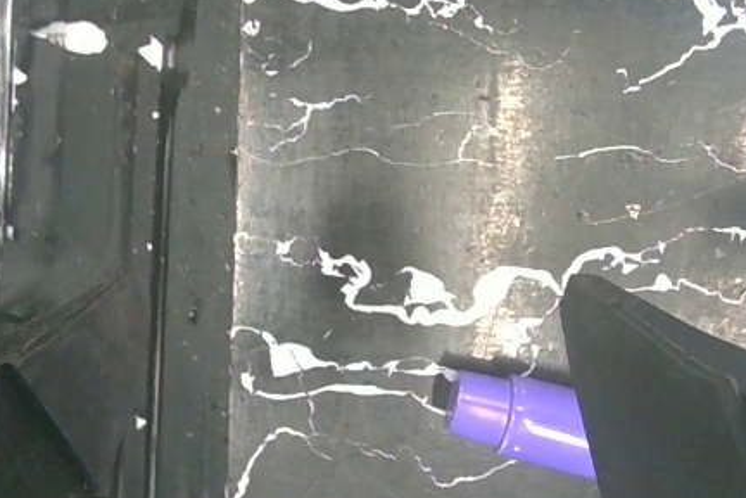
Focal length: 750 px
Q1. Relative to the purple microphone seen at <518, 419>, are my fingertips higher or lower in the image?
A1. Higher

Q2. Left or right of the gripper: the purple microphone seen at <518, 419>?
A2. Right

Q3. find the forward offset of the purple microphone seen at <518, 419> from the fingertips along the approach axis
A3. About 0.033 m

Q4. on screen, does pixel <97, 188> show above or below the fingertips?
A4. Above

